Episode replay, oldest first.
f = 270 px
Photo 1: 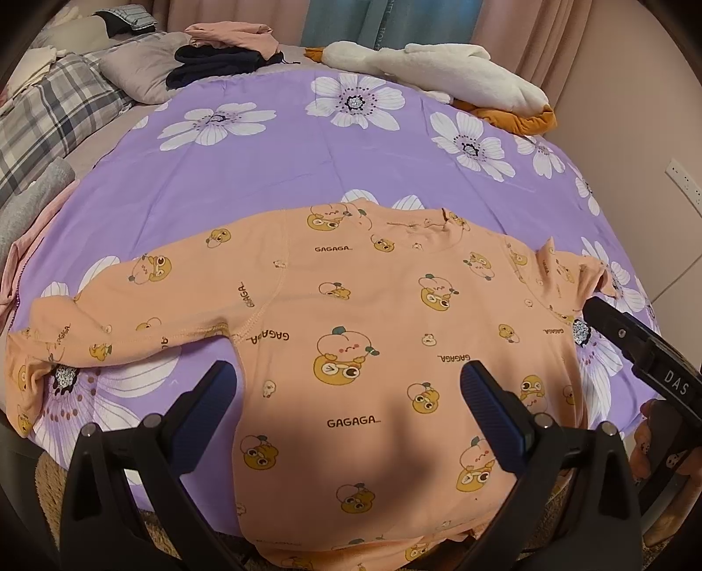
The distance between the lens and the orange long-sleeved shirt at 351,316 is 213 millimeters.
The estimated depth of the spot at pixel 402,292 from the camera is 240 millimeters.
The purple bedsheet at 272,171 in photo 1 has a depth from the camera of 329 millimeters.
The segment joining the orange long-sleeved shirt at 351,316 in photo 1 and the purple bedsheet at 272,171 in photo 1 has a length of 239 millimeters.
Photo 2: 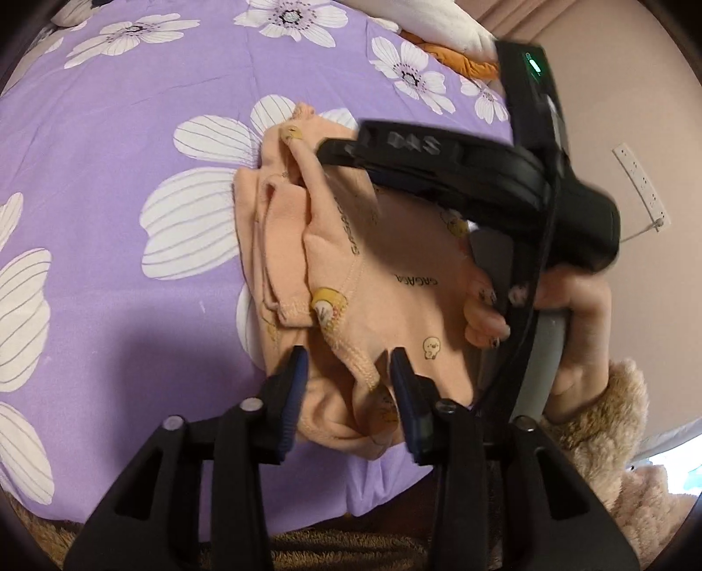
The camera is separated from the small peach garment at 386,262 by 148 millimeters.
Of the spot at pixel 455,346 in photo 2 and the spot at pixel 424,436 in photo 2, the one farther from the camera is the spot at pixel 455,346 in photo 2.
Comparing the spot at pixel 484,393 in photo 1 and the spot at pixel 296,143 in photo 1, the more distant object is the spot at pixel 296,143 in photo 1.
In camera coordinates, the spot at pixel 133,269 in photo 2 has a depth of 112 millimeters.
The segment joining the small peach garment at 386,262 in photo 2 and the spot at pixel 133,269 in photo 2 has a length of 143 millimeters.
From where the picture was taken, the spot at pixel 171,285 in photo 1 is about 198 millimeters away.
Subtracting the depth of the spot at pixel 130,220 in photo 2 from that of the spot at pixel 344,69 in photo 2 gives 212 millimeters.
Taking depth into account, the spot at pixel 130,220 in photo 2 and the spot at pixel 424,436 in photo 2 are 183 millimeters apart.
